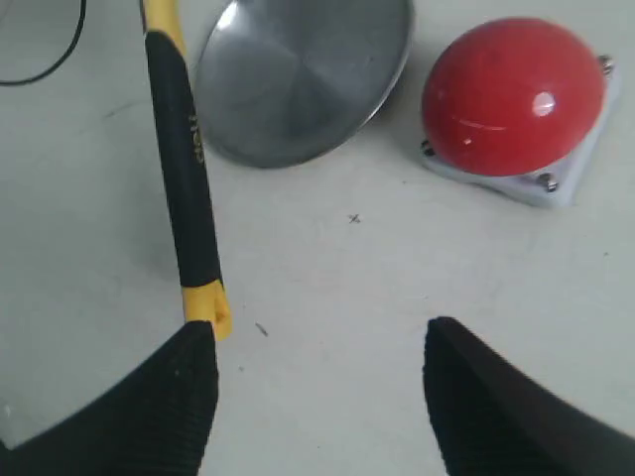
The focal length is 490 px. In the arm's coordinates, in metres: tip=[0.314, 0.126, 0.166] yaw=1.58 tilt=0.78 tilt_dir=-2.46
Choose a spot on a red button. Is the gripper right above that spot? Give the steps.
Red button: pixel (514, 89)
Spot straight below the gripper: (484, 345)
Offset right in the image ≈ 0.033 m
Offset up in the image ≈ 0.121 m
Image right, in the arm's axes = (cos(yaw), sin(yaw)) = (cos(1.58), sin(1.58)) = (-0.009, 1.000)
Image up, in the arm's axes = (-sin(yaw), cos(yaw)) = (-1.000, -0.009)
Move = offset right * image right + offset up * image up = 0.033 * (-0.009, 1.000) + 0.121 * (-1.000, -0.009) = (-0.121, 0.032) m
New position = tip + move = (0.314, 0.126) + (-0.121, 0.032) = (0.193, 0.158) m
Length of the move = sqrt((-0.121)^2 + 0.032^2) = 0.125 m
Lined up (within 0.02 m)? 0.125 >= 0.02, so no
